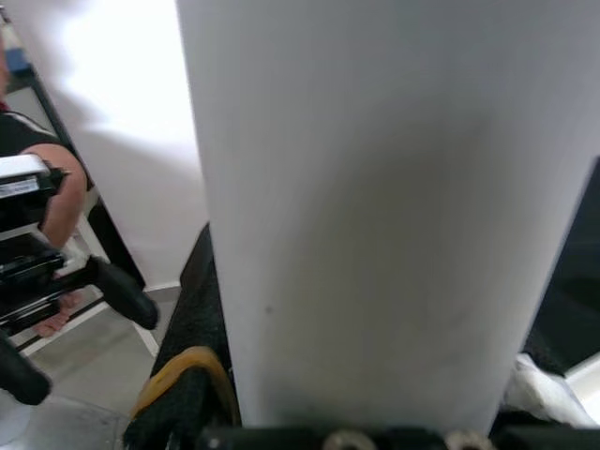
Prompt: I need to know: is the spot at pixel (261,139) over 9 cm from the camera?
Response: No

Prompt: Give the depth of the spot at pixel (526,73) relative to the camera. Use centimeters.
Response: About 4.4 cm.

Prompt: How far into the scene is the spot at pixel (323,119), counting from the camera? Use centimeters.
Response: Somewhere near 4.7 cm.

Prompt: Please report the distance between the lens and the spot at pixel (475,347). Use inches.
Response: I'd estimate 2.4 in.

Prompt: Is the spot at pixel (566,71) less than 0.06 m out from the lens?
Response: Yes

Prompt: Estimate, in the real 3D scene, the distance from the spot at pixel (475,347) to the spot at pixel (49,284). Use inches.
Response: That's roughly 10.9 in.

